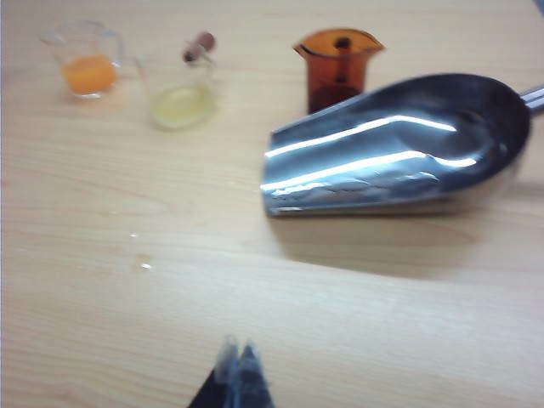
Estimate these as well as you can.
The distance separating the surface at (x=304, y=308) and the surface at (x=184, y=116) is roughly 9.0 inches.
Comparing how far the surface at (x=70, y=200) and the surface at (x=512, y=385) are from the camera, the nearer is the surface at (x=512, y=385).
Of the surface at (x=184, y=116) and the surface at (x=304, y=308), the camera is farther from the surface at (x=184, y=116).
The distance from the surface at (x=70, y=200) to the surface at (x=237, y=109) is 6.6 inches.
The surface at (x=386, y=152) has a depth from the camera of 10.9 inches.
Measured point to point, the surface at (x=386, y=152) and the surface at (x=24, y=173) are 11.6 inches apart.
